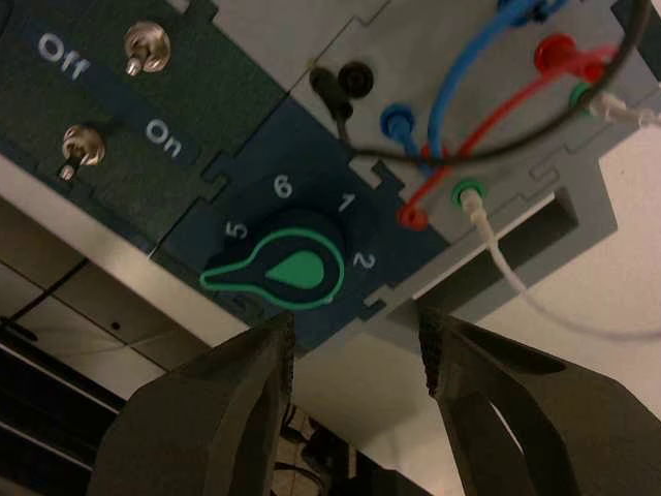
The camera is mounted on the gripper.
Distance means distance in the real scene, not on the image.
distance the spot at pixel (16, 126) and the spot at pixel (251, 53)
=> 11 cm
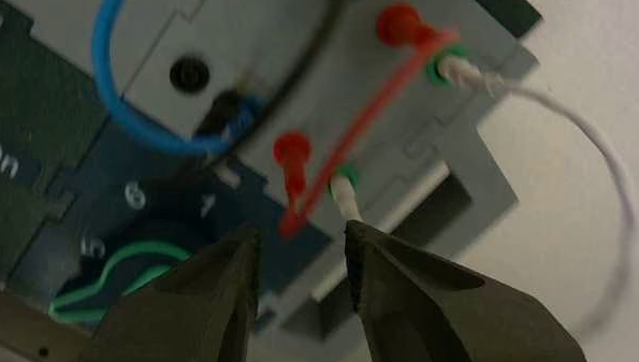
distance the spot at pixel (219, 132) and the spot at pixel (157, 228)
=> 4 cm
